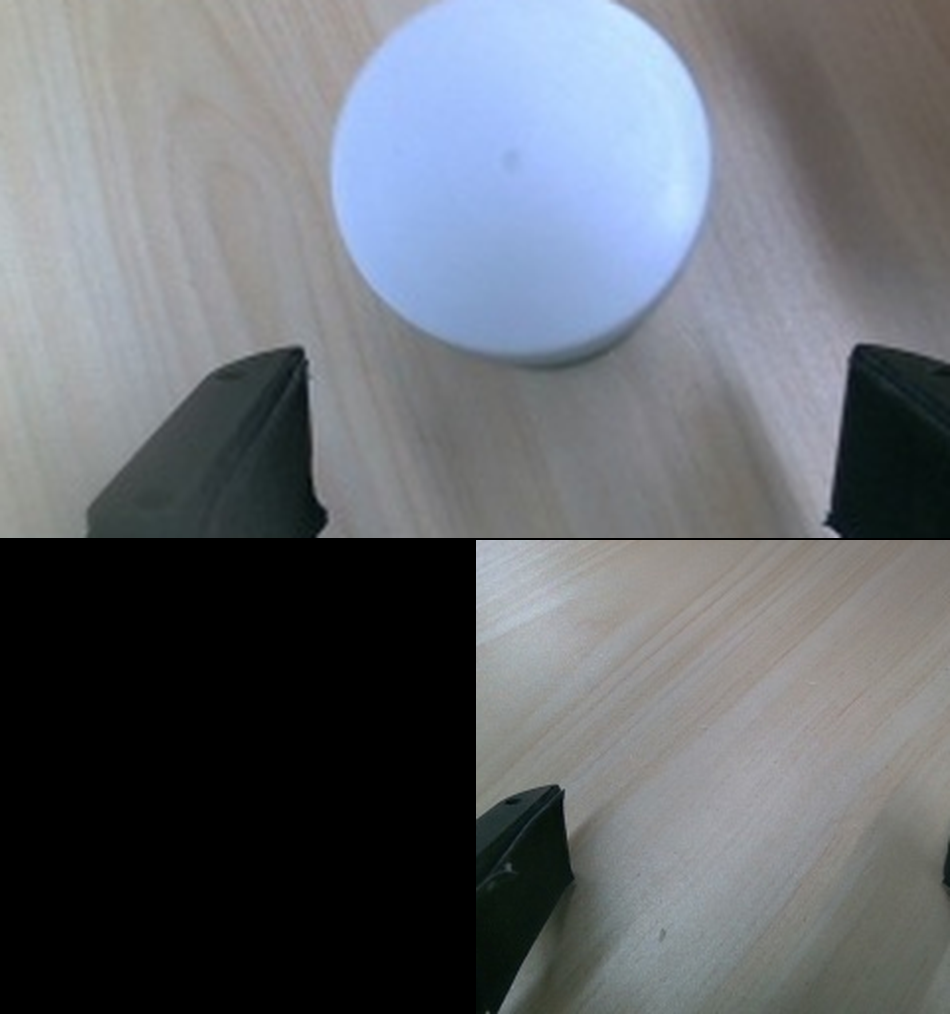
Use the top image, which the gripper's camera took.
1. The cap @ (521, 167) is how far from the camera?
9.0 cm
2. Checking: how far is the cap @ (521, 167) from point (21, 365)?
11.0 cm
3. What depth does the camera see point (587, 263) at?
8.8 cm
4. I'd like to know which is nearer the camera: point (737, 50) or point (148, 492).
point (148, 492)
